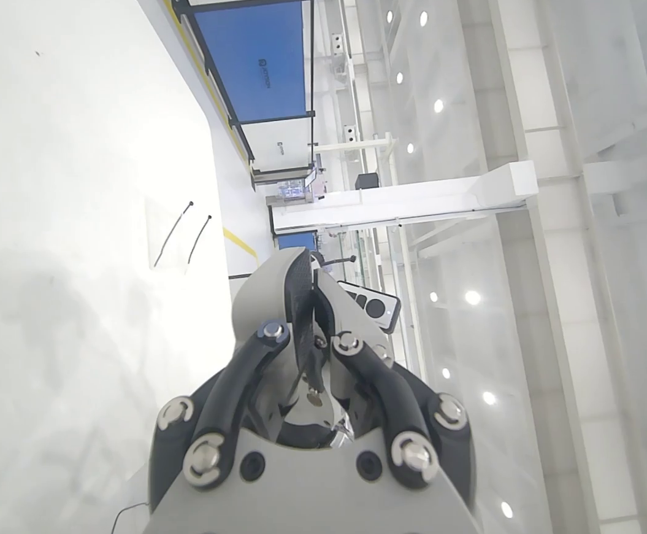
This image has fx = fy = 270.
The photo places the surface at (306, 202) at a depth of 3.59 m.
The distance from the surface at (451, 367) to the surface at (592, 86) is 3.78 m.
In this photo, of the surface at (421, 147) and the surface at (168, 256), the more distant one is the surface at (421, 147).
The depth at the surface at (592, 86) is 2.87 m.
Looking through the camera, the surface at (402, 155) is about 4.57 m away.
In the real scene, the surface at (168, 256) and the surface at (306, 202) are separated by 3.35 m, point to point.
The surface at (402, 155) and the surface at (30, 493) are 5.06 m apart.
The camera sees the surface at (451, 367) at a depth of 4.39 m.
